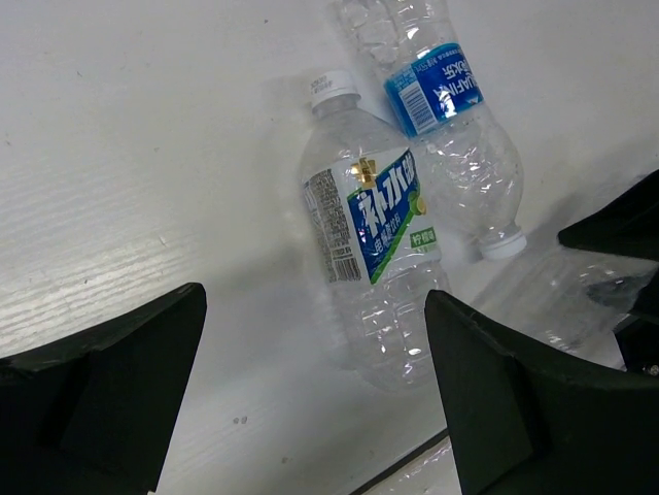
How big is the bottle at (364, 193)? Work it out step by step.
True span ≈ 19.6 cm
Edges: (331, 71), (417, 385)
Span in the image = √((417 - 331)² + (385 - 71)²) = 326 px
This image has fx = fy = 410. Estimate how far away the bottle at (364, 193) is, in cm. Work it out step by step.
Distance from the camera = focal length · true span / span in the image = 410 · 19.6 / 326 = 24.7 cm
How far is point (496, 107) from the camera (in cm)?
34.3
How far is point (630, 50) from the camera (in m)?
0.40
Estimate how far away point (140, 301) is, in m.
0.24
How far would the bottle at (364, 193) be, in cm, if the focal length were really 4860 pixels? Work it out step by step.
Distance from the camera = focal length · true span / span in the image = 4860 · 19.6 / 326 = 292.2 cm
